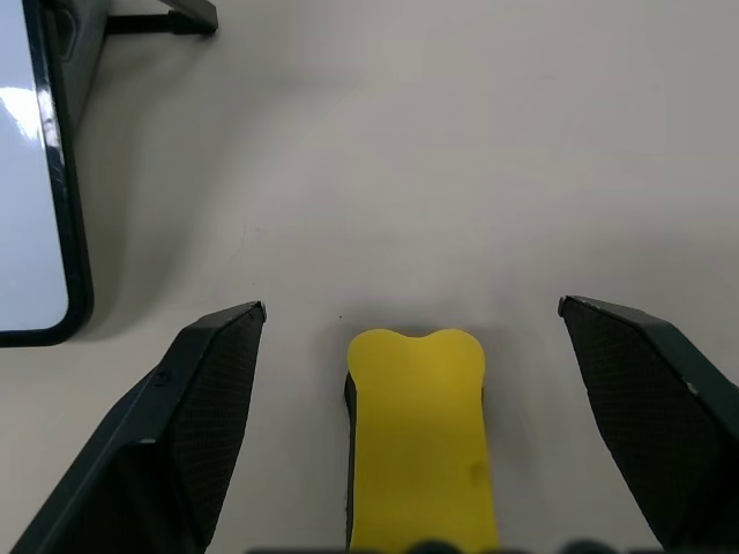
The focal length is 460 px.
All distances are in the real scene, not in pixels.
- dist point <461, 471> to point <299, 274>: 2.8 inches.
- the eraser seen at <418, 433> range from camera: 4.0 inches.
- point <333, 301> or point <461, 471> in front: Point <461, 471>.
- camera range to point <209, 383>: 2.8 inches.
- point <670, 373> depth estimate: 2.6 inches.
